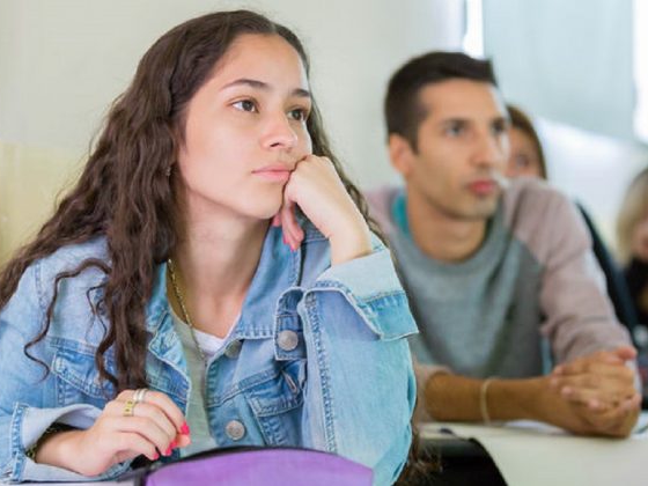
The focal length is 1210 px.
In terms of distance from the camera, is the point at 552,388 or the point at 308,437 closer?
the point at 308,437

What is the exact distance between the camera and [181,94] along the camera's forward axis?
1.72m

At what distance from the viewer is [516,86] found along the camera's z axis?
12.9ft

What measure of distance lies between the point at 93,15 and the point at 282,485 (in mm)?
1122

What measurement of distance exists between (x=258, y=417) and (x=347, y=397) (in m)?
0.15

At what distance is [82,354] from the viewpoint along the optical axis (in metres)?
1.57

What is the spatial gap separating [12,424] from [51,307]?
0.17 metres

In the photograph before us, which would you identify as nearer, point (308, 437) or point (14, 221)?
point (308, 437)

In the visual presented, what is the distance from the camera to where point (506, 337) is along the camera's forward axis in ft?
8.82

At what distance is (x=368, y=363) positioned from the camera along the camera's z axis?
5.16 ft

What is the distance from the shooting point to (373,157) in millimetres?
3094

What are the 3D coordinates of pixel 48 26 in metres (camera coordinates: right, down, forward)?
(-0.45, -0.35, 1.97)

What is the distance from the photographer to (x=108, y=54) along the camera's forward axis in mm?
2064

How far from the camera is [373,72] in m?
3.04

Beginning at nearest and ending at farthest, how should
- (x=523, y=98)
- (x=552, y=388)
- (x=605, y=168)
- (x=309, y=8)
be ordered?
(x=552, y=388) < (x=309, y=8) < (x=523, y=98) < (x=605, y=168)

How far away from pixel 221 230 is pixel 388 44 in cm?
152

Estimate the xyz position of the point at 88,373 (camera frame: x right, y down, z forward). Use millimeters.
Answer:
(-304, 168, 1573)

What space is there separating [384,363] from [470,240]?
3.82 ft

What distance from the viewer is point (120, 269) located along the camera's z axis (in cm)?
160

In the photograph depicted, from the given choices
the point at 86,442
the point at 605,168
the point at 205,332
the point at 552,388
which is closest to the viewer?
the point at 86,442

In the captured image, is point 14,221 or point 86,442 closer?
point 86,442

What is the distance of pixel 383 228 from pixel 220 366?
40.9 inches

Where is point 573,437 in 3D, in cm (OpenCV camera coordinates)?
(44, 34, 213)
